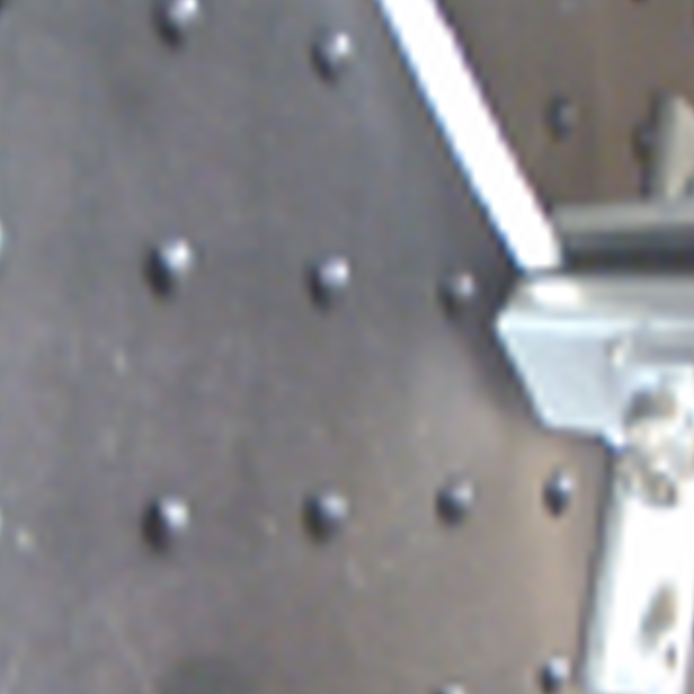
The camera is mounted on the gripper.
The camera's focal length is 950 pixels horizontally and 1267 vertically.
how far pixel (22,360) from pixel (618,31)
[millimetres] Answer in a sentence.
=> The real-world distance between pixel (22,360) and pixel (618,31) is approximately 119 mm.
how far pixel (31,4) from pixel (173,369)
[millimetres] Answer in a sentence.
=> The real-world distance between pixel (31,4) and pixel (173,369) is approximately 39 mm.
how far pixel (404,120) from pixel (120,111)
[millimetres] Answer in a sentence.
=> The real-world distance between pixel (404,120) and pixel (120,111) is approximately 45 mm.
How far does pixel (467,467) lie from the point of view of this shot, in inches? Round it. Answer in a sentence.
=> The distance between the lens and pixel (467,467) is 6 in.
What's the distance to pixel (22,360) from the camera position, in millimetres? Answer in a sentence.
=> Pixel (22,360) has a depth from the camera of 107 mm.
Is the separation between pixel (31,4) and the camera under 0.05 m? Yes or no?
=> No
